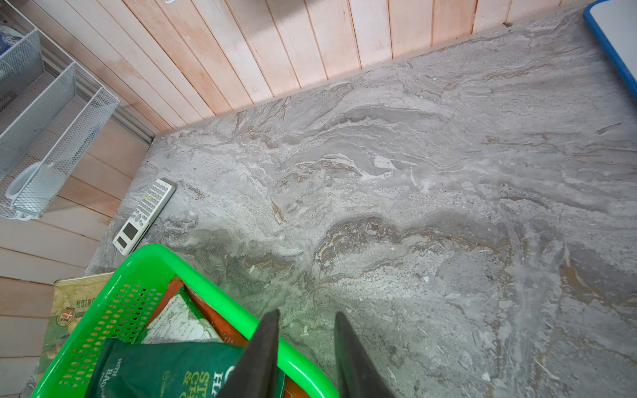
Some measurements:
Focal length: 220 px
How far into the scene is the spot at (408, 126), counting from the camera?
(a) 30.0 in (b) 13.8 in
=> (b)
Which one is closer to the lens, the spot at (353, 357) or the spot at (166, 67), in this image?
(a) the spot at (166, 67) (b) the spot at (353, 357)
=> (b)
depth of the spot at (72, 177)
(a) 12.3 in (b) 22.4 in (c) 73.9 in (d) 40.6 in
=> (b)
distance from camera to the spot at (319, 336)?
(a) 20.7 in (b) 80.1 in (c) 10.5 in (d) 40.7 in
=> (c)
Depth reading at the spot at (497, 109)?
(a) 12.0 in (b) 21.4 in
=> (a)
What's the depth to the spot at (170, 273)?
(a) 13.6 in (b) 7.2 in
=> (a)
